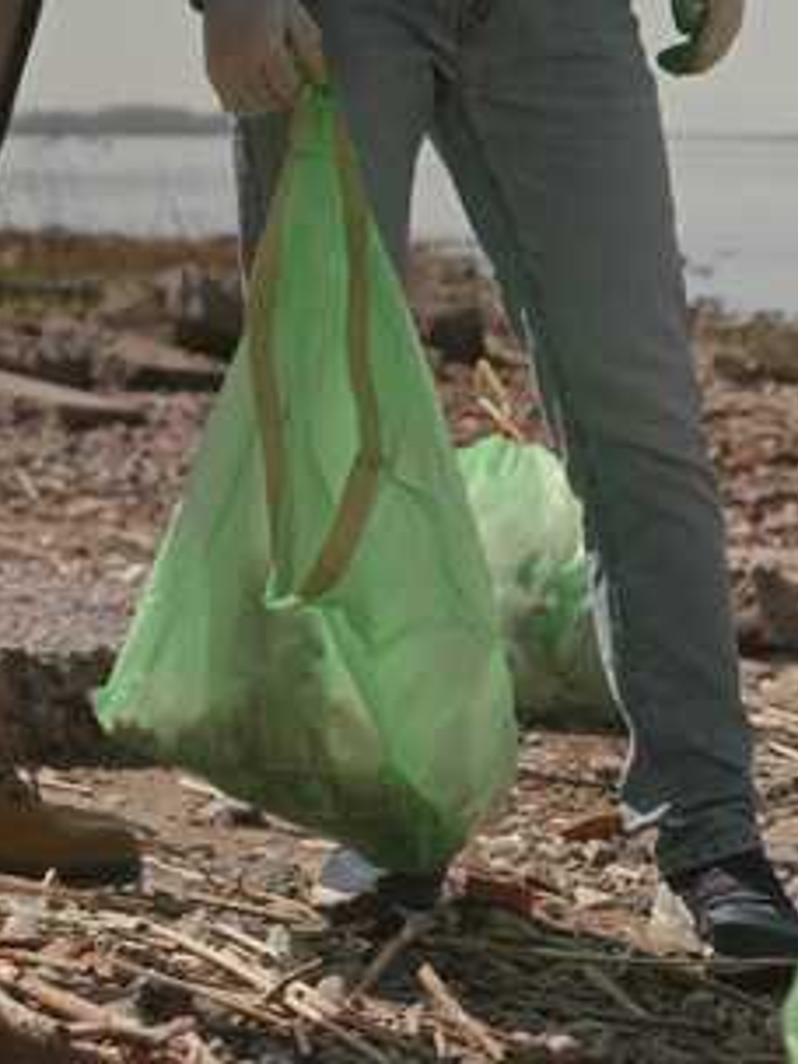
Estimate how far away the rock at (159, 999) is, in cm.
280.5
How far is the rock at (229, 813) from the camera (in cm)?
393.3
